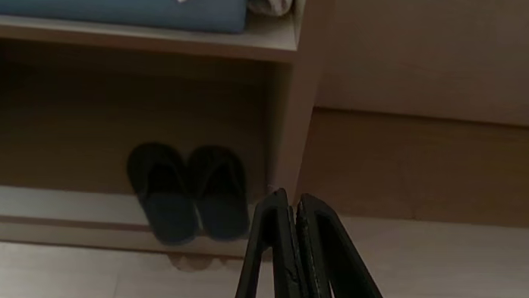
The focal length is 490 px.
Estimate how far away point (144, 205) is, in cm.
90.4
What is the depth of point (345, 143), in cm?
123.2
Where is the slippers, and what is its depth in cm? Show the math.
Location: (190, 193)
Edges: (137, 196), (246, 186)
Span in pixels = sqrt((246 - 137)^2 + (196 - 186)^2) = 109 px
Actual span: about 20.7 cm
Distance from the camera = focal length * actual span / span in pixels = 490 * 20.7 / 109 = 93.1 cm
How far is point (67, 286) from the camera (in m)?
0.871
